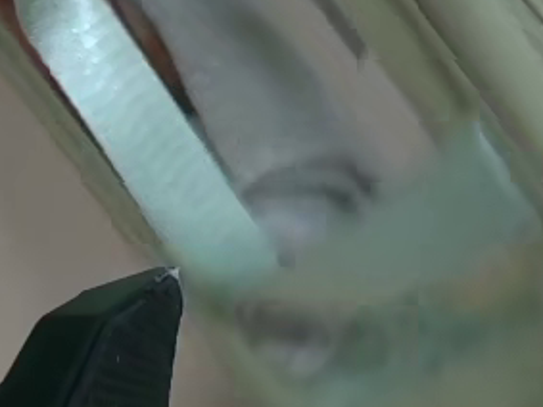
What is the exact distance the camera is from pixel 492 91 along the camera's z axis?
0.124 meters

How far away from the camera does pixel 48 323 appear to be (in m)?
0.080

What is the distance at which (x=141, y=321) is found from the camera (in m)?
0.087

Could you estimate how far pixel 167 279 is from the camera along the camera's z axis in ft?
0.324

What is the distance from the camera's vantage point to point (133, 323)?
8.5cm

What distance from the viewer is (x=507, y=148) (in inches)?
4.97

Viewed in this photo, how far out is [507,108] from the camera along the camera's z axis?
12.4 centimetres

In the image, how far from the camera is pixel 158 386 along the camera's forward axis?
0.302 ft
